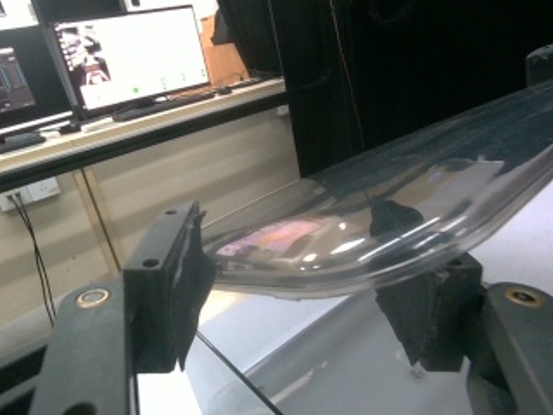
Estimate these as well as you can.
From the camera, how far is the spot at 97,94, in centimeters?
approx. 148.4 centimeters
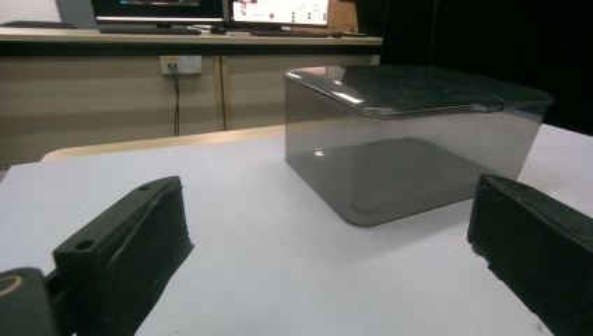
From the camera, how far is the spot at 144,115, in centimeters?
approx. 134.7 centimeters
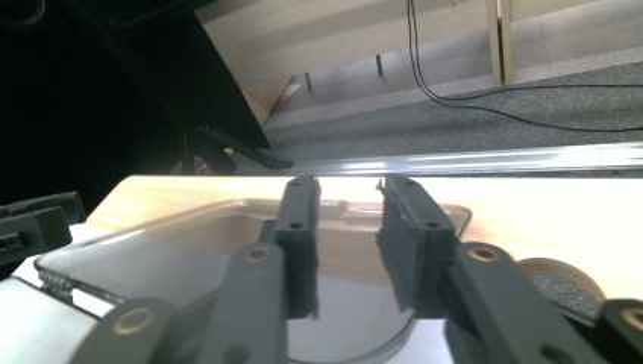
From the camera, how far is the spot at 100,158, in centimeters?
approx. 122.3 centimeters
